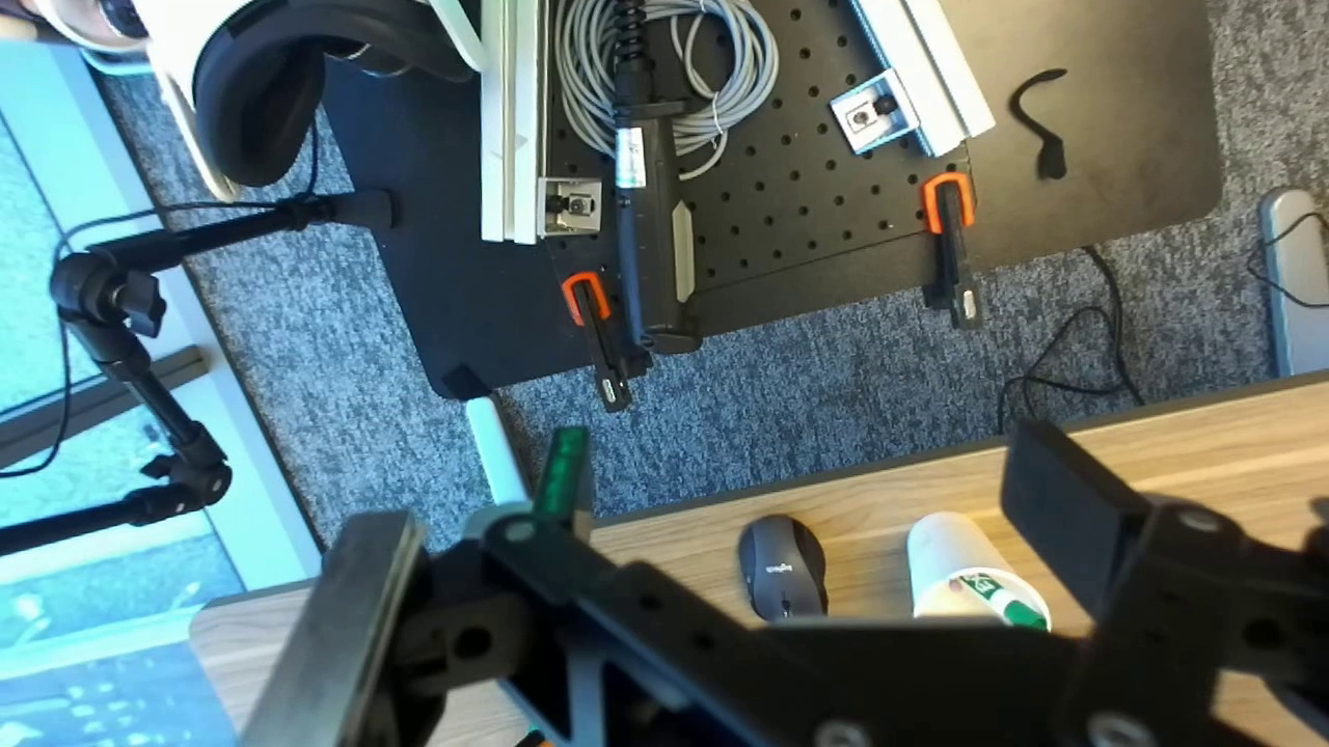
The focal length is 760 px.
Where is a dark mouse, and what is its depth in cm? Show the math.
Location: (782, 558)
Edge pixels: (741, 571), (825, 562)
Apparent size = √((825 − 741)² + (571 − 562)²) = 84 px
Physical size ≈ 6.9 cm
Depth = focal length × physical size / apparent size = 760 × 6.9 / 84 = 62.4 cm
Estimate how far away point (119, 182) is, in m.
1.418
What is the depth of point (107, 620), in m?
1.802
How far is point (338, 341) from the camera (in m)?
1.492
